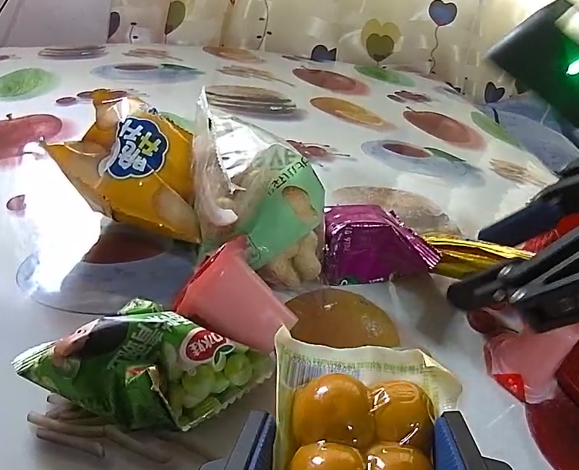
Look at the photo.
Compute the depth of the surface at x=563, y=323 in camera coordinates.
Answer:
about 6 in
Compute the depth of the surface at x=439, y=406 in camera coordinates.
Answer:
about 5 in
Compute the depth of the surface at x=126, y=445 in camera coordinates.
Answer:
about 6 in
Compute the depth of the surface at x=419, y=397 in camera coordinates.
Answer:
about 5 in
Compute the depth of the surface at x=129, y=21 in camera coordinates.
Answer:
about 23 in
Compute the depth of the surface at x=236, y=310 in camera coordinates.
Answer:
about 7 in
